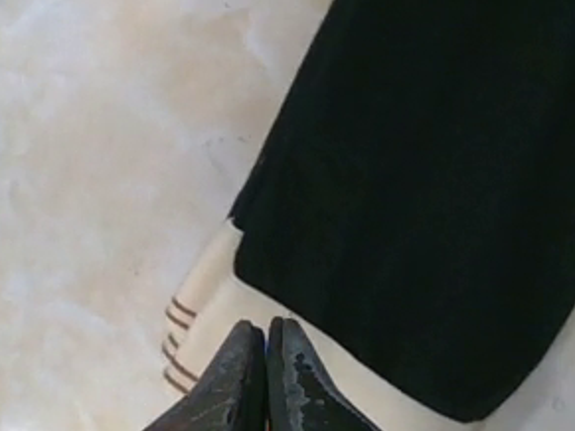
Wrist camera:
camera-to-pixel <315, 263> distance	21.4 cm
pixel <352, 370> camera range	21.4 cm
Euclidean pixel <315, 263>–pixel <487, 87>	6.0 cm
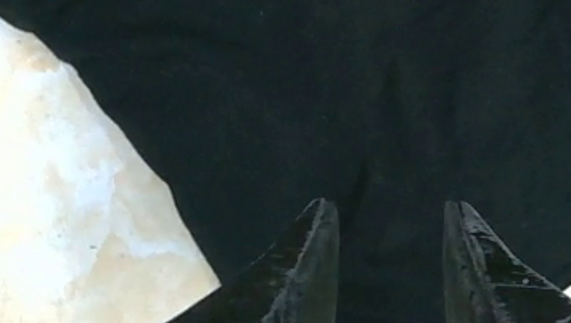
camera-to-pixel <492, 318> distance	8.5 cm
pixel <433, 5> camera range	22.0 cm
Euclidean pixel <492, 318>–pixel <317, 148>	13.1 cm
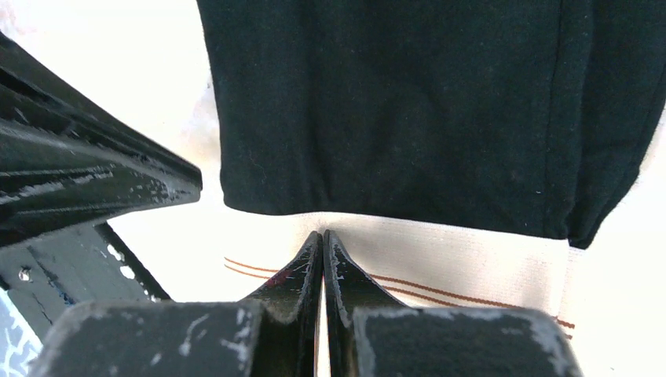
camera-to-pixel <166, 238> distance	20.0 cm
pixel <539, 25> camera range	10.4 cm
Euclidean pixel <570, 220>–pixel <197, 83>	17.8 cm
